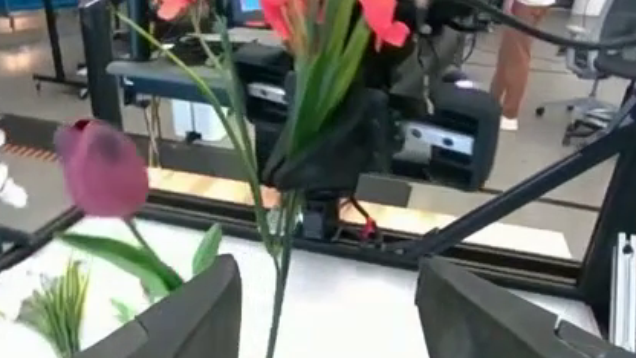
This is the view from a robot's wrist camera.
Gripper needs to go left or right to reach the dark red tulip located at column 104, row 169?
left

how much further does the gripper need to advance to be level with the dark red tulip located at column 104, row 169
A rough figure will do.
approx. 4 inches

